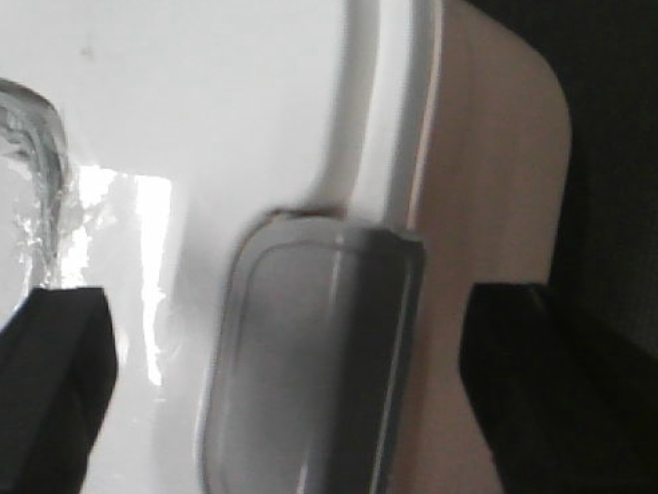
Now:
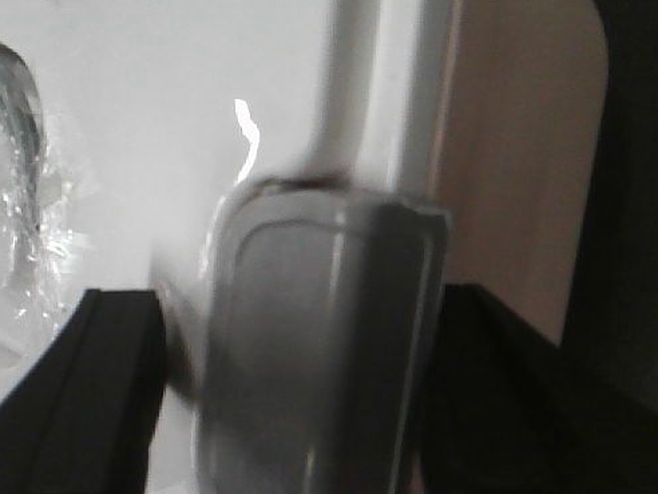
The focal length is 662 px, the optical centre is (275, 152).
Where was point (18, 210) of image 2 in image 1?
[38, 240]
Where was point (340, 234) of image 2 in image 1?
[339, 253]
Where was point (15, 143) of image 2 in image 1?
[41, 178]
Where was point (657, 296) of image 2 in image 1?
[618, 322]
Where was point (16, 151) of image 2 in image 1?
[42, 186]
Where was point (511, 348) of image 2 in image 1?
on the gripper
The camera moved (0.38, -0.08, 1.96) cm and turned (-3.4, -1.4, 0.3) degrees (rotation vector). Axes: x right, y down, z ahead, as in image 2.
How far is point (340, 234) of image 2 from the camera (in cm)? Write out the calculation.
Match in image 1: (339, 253)
Lens distortion: small
Without the rotation = (339, 253) rotated by (3.4, 1.4, -0.3) degrees = (355, 213)
Shift in y = 213 - 234 = -21 px
Pixels from centre = 213 - 152 = 61 px
Depth = (focal length * move down - pixels from centre * move ahead) / shift = (662 * (-0.08) - 61 * 1.96) / (-21) = (-52.96 - 119.56) / (-21) = -172.52 / (-21) = 8.2 cm
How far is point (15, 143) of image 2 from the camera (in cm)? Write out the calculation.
Match in image 1: (41, 178)
Lens distortion: small
Without the rotation = (41, 178) rotated by (3.4, 1.4, -0.3) degrees = (59, 140)
Shift in x = 59 - 15 = 44 px
Pixels from centre = 59 - 275 = -216 px
Depth = (focal length * move right - pixels from centre * move ahead) / shift = (662 * 0.38 - (-216) * 1.96) / 44 = (251.56 - (-423.36)) / 44 = 674.92 / 44 = 15.3 cm
